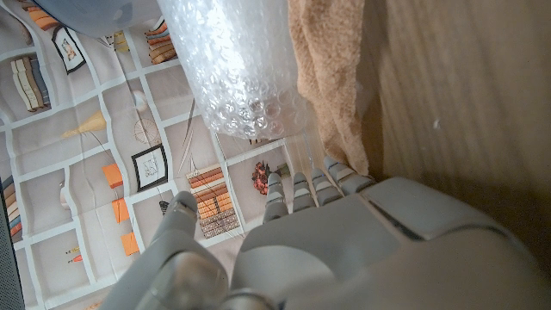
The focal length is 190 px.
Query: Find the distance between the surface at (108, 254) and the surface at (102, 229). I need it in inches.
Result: 2.7 inches
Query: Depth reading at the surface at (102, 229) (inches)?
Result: 22.4 inches
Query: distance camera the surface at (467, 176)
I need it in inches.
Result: 2.8 inches
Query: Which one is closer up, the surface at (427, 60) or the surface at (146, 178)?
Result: The surface at (427, 60)
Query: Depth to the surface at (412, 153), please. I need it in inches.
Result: 3.7 inches
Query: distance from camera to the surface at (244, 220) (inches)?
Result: 22.7 inches
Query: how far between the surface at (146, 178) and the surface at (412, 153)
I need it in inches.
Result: 26.0 inches
